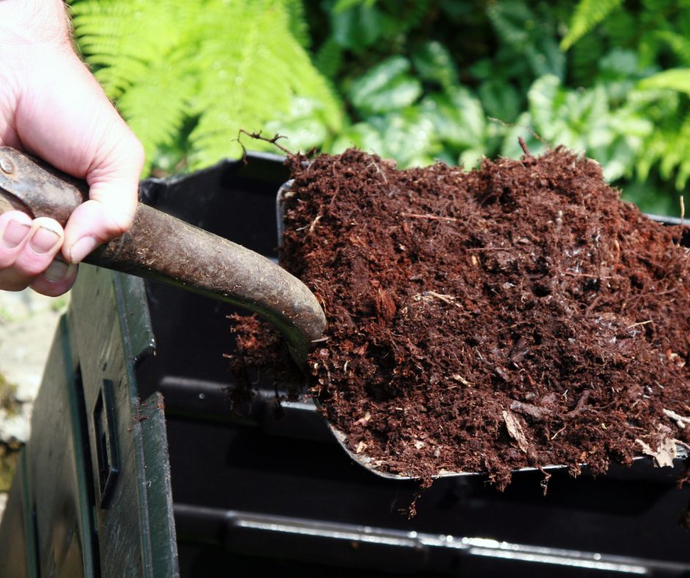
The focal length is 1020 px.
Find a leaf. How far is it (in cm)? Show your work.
Position in the image: (385, 87)
Edges: (352, 101), (412, 76)
Span in the image = sqrt((412 - 352)^2 + (101 - 76)^2) = 65 px
Physical span ≈ 6.0 cm
Distance = focal length * physical span / span in the image = 1020 * 6.0 / 65 = 94.2 cm
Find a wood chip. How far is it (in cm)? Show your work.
Position in the image: (515, 430)
Edges: (506, 411), (526, 452)
Span in the image = sqrt((526 - 506)^2 + (452 - 411)^2) = 46 px
Physical span ≈ 2.5 cm
Distance = focal length * physical span / span in the image = 1020 * 2.5 / 46 = 55.4 cm
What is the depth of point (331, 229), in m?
0.577
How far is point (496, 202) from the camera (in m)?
0.590
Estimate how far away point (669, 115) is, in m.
0.924
